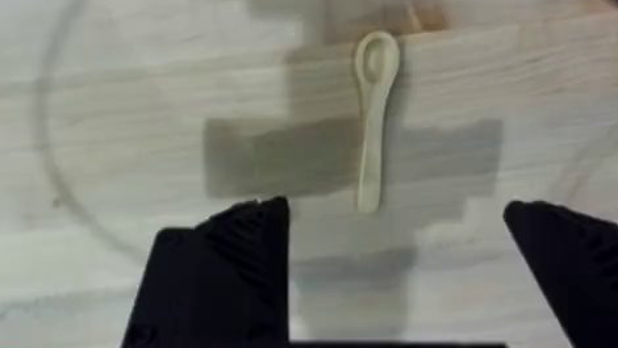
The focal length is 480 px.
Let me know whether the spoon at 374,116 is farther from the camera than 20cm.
yes
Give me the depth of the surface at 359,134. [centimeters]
Roughly 30.0cm from the viewpoint.
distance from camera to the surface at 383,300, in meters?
Its depth is about 0.337m.
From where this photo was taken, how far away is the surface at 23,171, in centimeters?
Maybe 28.8cm.
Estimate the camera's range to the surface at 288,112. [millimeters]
About 292mm.
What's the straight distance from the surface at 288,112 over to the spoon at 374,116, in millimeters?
About 53mm, straight-line.
